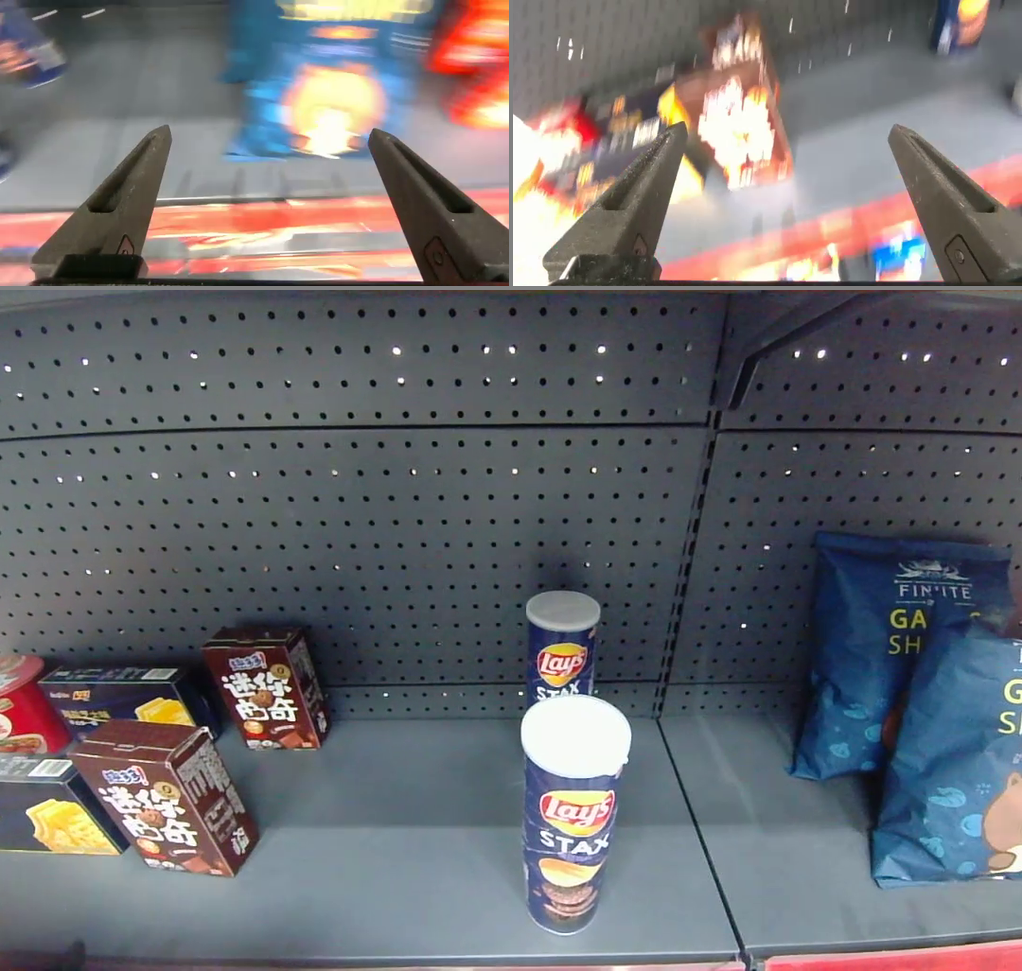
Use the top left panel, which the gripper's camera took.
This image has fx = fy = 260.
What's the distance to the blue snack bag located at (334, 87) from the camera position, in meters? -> 0.236
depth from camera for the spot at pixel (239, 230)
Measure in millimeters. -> 299
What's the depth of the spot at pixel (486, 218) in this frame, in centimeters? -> 7.5
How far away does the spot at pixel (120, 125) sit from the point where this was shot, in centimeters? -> 34.0
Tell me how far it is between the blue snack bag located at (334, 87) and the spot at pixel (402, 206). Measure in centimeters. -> 15.7
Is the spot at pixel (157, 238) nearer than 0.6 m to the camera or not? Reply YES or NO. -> YES
